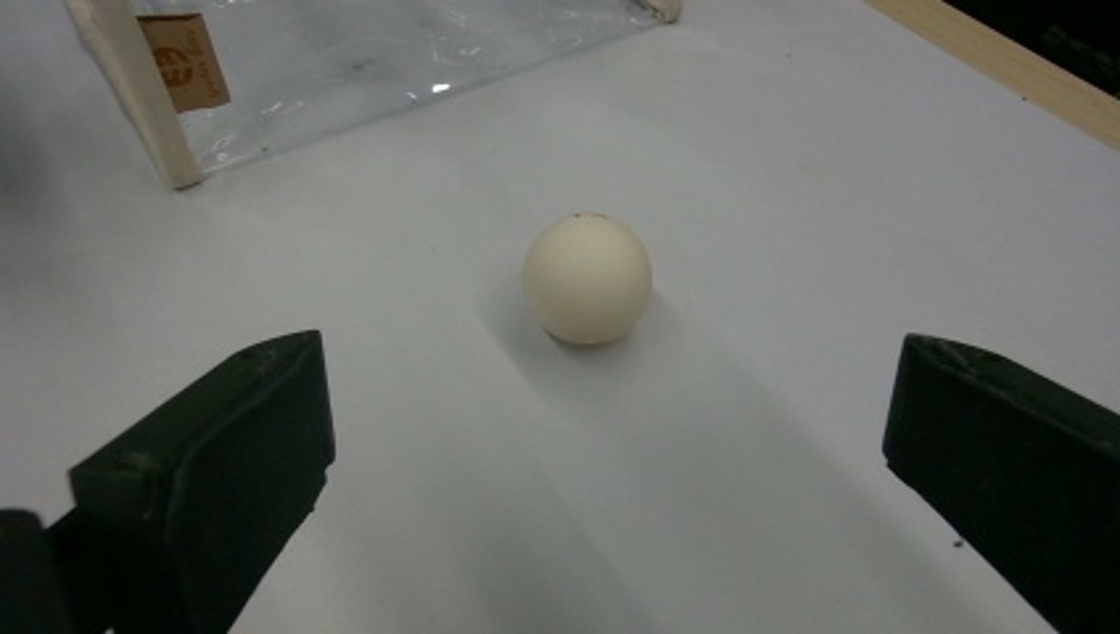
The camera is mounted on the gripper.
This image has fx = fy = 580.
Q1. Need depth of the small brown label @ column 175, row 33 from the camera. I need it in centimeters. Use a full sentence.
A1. From the viewpoint of this photo, the small brown label @ column 175, row 33 is 17.5 cm away.

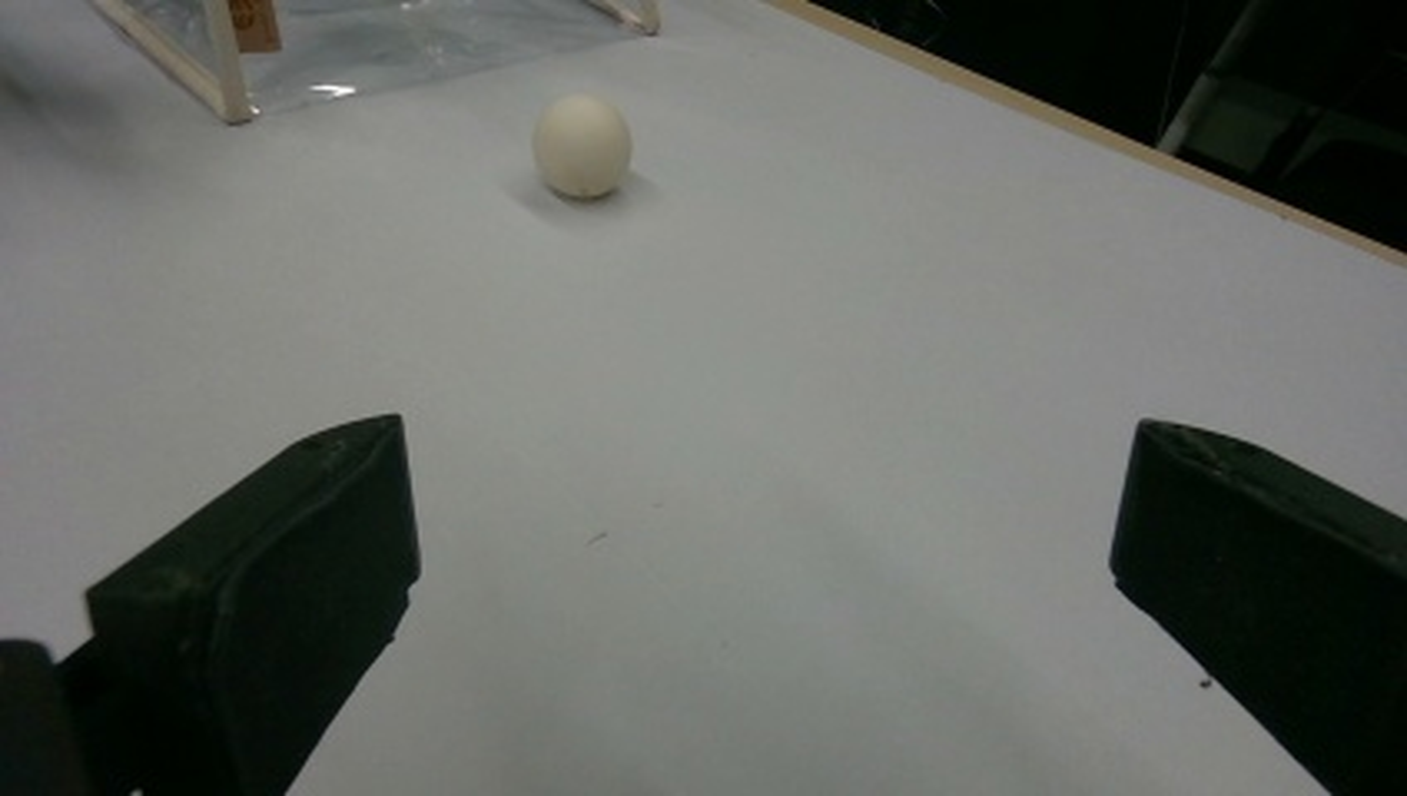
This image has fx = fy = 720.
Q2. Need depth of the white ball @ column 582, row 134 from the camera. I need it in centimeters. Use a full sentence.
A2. From the viewpoint of this photo, the white ball @ column 582, row 134 is 27.6 cm away.

